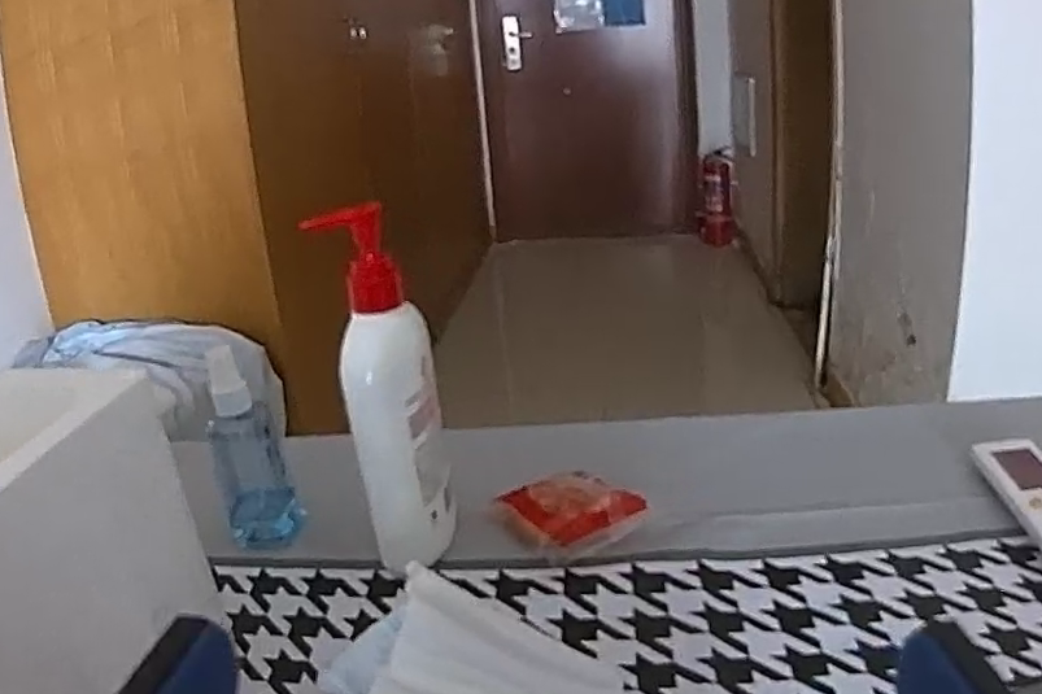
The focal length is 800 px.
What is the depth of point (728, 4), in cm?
335.9
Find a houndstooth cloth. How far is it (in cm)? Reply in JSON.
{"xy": [759, 619], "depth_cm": 37.9}
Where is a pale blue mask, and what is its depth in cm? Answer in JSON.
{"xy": [357, 664], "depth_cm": 27.0}
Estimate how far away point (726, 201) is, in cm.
361.6
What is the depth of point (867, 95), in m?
1.656
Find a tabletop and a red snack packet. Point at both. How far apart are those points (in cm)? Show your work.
Tabletop: at (824, 463), depth ≈ 50.2 cm
Red snack packet: at (571, 515), depth ≈ 43.6 cm
Offset in the image plane ≈ 16.8 cm
Depth offset = 50.2 - 43.6 = 6.6 cm
Distance = √(offset in the image plane² + depth offset²) = √(16.8² + 6.6²) = 18.0 cm
